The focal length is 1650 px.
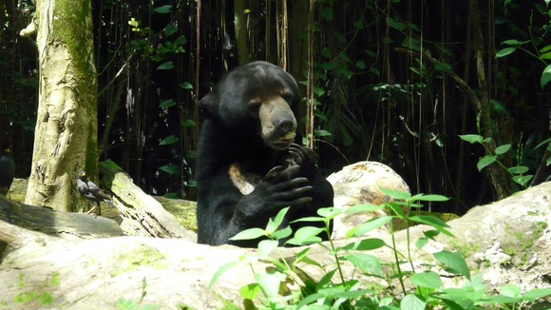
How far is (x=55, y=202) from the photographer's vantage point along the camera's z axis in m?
11.2

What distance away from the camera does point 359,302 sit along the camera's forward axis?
4.41m

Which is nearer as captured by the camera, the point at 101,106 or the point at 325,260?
the point at 325,260

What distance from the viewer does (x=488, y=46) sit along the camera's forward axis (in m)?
15.6

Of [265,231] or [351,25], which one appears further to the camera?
[351,25]

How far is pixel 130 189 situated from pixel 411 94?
15.3ft

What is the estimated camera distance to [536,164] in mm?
15240

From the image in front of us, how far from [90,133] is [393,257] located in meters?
6.38

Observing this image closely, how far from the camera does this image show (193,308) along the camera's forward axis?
428 centimetres

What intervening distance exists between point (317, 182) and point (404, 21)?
26.9 feet

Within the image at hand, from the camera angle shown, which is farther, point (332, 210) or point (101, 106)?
point (101, 106)

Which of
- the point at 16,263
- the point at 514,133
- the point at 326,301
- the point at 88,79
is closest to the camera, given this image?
the point at 326,301

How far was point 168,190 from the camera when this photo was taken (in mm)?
17951

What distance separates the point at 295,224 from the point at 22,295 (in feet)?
13.0

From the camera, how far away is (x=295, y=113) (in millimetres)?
9508

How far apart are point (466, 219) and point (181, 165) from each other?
10768mm

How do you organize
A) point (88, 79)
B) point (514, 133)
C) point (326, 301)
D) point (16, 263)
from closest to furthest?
1. point (326, 301)
2. point (16, 263)
3. point (88, 79)
4. point (514, 133)

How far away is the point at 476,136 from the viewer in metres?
7.50

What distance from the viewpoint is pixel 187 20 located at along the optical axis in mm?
17294

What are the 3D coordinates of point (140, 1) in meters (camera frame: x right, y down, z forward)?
(-1.42, -1.61, 17.26)

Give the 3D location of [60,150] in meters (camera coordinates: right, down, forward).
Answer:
(-1.46, -0.03, 11.15)

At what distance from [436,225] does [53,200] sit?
711cm

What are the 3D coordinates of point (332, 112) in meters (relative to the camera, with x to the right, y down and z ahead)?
(0.55, -0.41, 16.16)
